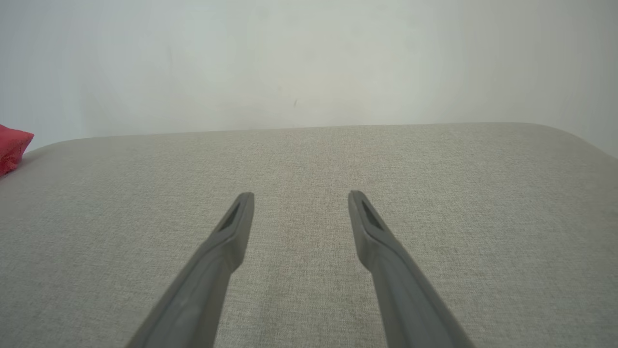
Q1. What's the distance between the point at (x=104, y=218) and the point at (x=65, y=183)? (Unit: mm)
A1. 140 millimeters

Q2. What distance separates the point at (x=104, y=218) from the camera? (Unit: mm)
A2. 237 millimeters

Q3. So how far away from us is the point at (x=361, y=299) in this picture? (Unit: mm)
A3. 156 millimeters

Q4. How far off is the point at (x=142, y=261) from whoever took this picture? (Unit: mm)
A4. 193 millimeters

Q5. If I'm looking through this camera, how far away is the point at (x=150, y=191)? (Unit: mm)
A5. 269 millimeters

